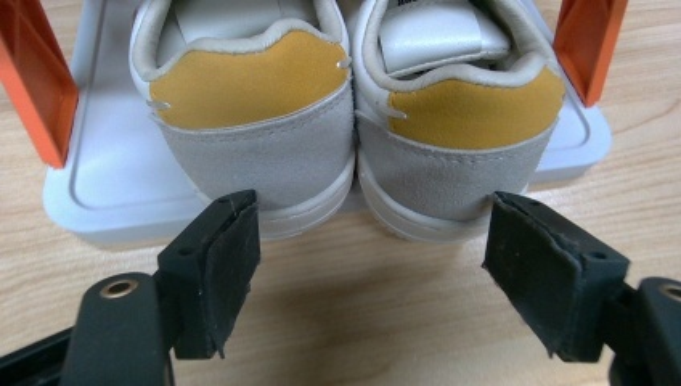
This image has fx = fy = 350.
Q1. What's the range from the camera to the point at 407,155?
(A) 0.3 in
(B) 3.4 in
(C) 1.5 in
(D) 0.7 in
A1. B

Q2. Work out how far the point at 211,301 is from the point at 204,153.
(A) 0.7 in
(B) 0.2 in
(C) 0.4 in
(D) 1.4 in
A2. D

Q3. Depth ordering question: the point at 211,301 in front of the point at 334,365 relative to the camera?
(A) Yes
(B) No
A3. A

